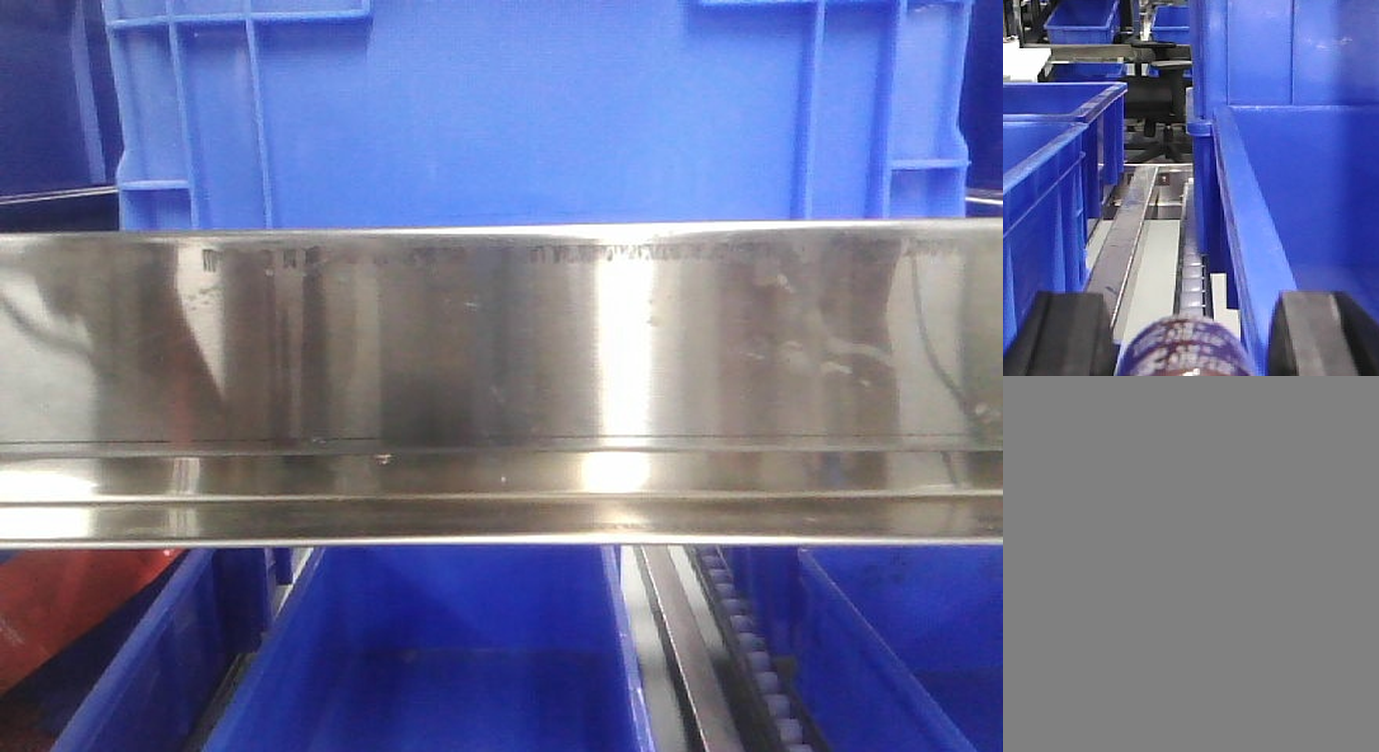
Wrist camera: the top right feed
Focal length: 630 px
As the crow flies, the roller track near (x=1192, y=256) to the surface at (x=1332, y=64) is 26.8cm.
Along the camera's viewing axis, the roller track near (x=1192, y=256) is 73.4cm out.
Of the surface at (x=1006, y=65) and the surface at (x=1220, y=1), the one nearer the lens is the surface at (x=1220, y=1).
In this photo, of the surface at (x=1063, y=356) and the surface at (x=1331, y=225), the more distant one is the surface at (x=1331, y=225).
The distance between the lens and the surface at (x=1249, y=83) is 65.2cm.
